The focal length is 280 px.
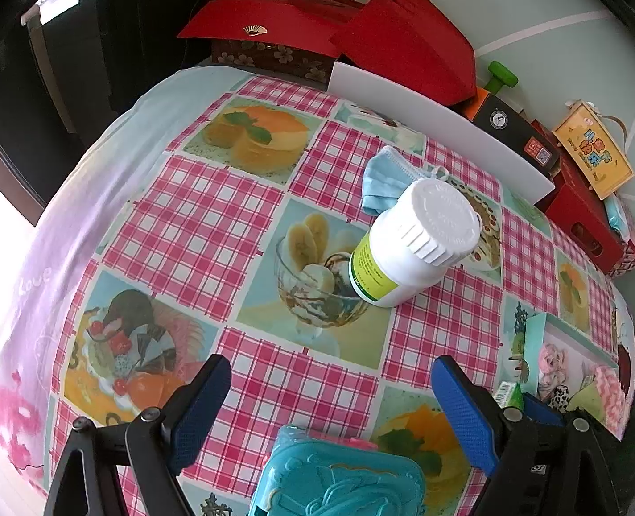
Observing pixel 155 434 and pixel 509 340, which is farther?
pixel 509 340

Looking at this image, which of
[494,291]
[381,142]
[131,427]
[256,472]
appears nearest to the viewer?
[131,427]

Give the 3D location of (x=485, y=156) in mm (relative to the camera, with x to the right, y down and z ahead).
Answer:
(257, -165, 346)

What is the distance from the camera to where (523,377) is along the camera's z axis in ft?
0.661

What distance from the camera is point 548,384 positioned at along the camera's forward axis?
6.82 inches

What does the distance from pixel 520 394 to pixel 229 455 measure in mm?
253

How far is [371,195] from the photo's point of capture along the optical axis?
0.787ft

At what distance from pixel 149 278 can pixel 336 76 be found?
0.360 m

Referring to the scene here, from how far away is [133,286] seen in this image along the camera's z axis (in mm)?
178

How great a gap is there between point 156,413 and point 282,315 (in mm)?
135

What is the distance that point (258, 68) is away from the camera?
0.467 metres

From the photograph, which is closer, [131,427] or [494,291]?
[131,427]

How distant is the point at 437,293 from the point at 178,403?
0.224 meters

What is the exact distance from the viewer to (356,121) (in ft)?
0.990

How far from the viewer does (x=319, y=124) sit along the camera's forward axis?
0.288 metres

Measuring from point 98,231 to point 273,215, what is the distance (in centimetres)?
16.5

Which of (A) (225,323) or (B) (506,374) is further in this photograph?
(B) (506,374)

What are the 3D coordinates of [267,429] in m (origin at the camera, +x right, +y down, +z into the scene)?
(-0.036, 0.119, 0.162)

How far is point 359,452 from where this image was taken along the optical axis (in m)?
0.099

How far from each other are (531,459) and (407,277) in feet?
0.403

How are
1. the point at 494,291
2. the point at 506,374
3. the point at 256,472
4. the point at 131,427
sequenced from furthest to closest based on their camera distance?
the point at 494,291
the point at 506,374
the point at 256,472
the point at 131,427

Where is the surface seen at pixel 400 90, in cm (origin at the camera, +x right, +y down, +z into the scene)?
(11.4, -24.3, 32.6)

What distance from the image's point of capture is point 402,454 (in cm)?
16.6
